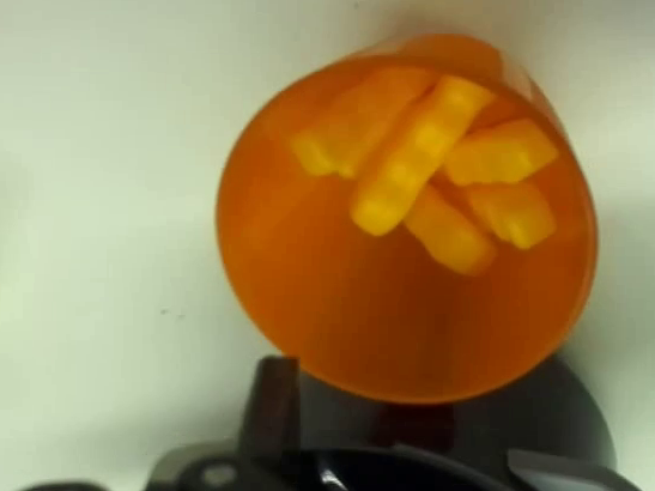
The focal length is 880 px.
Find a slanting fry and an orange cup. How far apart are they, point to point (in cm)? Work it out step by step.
Slanting fry: at (402, 167), depth ≈ 21.1 cm
Orange cup: at (413, 334), depth ≈ 21.4 cm
Difference across the image ≈ 4.1 cm
Depth difference = 21.4 − 21.1 = 0.3 cm
Distance = √(difference across the image² + depth difference²) = √(4.1² + 0.3²) = 4.1 cm
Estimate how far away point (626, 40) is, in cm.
22.8
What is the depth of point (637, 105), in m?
0.23
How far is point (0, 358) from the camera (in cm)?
32.9
